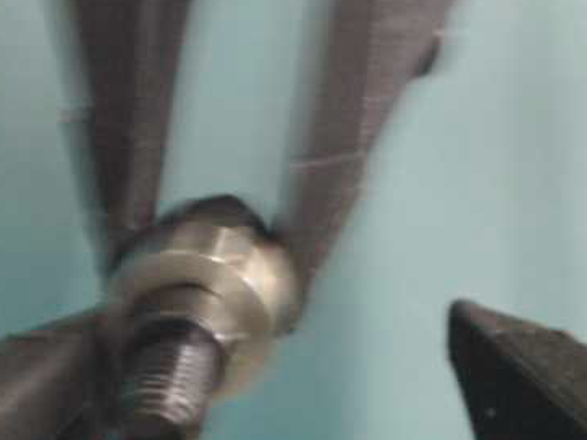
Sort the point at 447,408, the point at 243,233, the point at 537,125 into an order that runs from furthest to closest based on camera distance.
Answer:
the point at 537,125 > the point at 447,408 > the point at 243,233

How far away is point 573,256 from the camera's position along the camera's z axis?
30.2cm

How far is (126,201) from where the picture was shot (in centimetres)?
13.9

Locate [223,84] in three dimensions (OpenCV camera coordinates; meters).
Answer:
(-0.021, -0.041, 0.319)

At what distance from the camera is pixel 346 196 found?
139mm

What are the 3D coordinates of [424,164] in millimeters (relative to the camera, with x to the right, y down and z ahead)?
(40, -17, 314)

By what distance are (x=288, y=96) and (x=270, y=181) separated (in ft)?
0.11

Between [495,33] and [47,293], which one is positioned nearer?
[47,293]

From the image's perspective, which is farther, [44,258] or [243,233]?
[44,258]

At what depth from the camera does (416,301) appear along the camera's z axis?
28.7 cm

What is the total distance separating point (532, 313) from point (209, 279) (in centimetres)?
17.2

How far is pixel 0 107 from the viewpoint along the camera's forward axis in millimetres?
304

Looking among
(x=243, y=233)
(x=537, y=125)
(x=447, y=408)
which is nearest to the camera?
(x=243, y=233)

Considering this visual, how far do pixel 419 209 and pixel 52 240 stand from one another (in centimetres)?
10.5

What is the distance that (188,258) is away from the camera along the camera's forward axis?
14.5 centimetres

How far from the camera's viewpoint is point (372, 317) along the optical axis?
282 millimetres

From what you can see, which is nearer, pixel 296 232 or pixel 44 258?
pixel 296 232

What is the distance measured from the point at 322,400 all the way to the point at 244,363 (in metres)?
0.14

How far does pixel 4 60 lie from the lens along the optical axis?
1.032 ft

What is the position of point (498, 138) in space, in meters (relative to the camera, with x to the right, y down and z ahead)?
(0.065, -0.026, 0.324)

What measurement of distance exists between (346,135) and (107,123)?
0.03 meters

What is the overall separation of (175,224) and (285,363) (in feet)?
0.46

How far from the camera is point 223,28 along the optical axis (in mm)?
333
